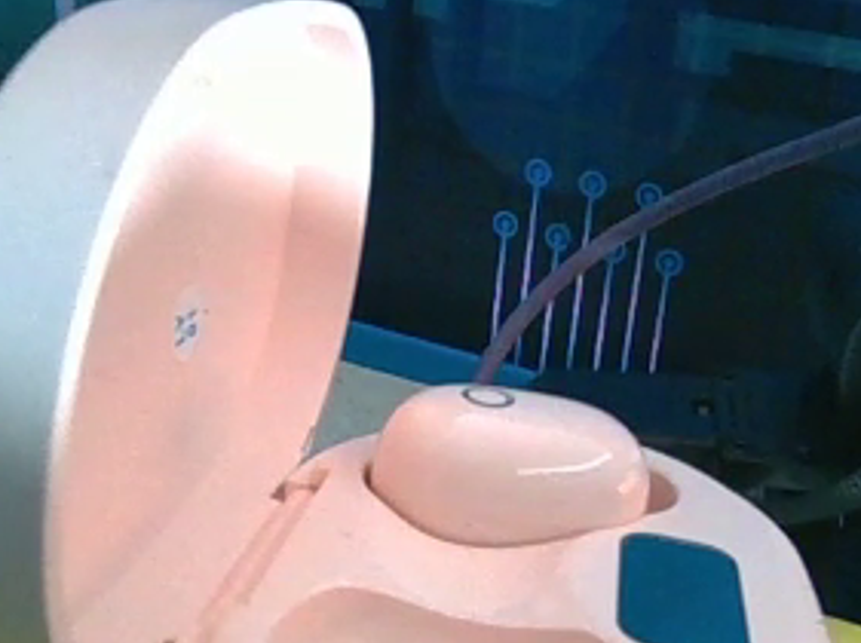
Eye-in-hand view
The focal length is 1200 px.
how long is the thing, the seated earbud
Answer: 0.9 inches.
